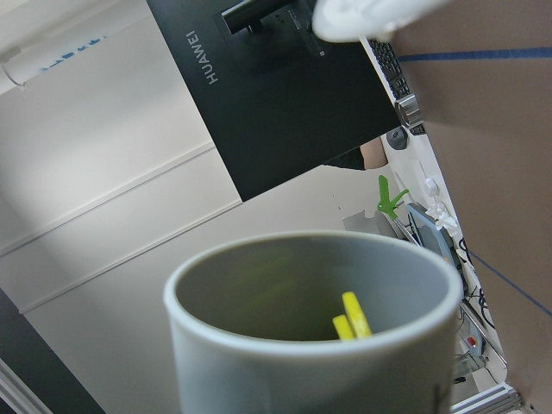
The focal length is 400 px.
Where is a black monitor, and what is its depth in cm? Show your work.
Location: (288, 99)
Edge pixels: (195, 101), (322, 40)
Size in pixels = √((322 - 195)² + (101 - 40)²) = 141 px
Physical size ≈ 25.2 cm
Distance from the camera = focal length × physical size / size in pixels = 400 × 25.2 / 141 = 71.5 cm
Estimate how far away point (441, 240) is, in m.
1.191
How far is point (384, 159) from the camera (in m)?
1.444
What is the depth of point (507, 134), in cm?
47.5
